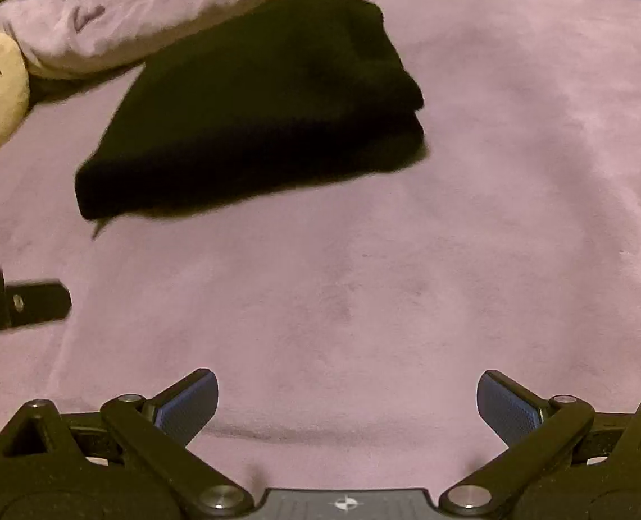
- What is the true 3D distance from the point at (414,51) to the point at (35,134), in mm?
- 627 mm
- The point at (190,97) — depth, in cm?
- 31.2 cm
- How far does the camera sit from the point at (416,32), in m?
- 0.414 m
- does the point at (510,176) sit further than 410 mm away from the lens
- no
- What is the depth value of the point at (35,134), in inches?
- 23.1 in
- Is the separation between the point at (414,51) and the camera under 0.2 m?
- no
